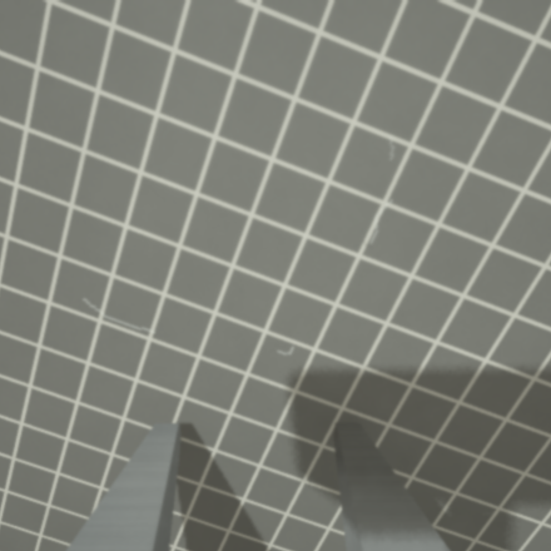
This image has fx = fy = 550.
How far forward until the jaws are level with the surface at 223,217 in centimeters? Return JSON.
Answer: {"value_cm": 1.3}
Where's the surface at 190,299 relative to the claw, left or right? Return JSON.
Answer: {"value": "left"}
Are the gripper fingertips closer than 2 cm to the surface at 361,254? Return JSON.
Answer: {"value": false}
